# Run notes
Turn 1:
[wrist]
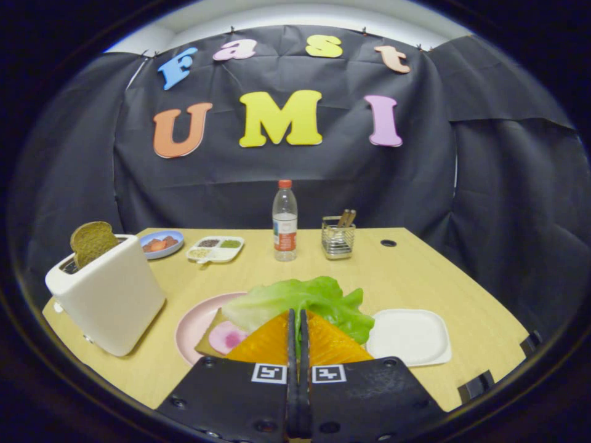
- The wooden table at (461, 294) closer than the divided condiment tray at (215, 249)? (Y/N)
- Y.
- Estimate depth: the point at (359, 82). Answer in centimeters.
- 68.5 cm or so.
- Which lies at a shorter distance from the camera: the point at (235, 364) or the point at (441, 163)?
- The nearer one is the point at (235, 364).
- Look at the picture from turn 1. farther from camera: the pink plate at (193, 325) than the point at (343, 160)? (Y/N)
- N.
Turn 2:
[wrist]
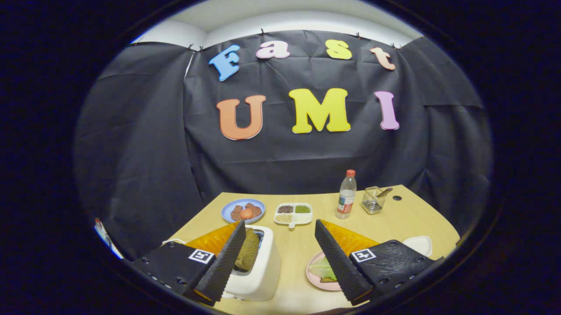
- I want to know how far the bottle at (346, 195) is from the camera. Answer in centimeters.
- I'd say 46.9 cm.
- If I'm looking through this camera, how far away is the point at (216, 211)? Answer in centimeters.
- It's 58.0 cm away.
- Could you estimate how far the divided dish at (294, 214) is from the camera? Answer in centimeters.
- About 54.2 cm.
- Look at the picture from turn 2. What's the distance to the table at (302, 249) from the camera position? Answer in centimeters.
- It's roughly 34.6 cm from the lens.
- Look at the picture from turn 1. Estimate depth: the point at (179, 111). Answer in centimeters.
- I'd say 67.9 cm.
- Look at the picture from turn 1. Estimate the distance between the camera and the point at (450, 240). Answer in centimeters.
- Looks like 79.8 cm.
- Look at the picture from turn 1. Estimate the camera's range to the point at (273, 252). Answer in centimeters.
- Somewhere near 53.2 cm.
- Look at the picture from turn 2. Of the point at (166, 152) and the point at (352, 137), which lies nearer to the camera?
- It looks like the point at (166, 152) is nearer.
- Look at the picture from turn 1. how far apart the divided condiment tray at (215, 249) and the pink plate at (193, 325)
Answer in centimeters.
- About 32.0 cm, straight-line.
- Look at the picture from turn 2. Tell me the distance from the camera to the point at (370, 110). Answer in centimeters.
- Looks like 72.3 cm.
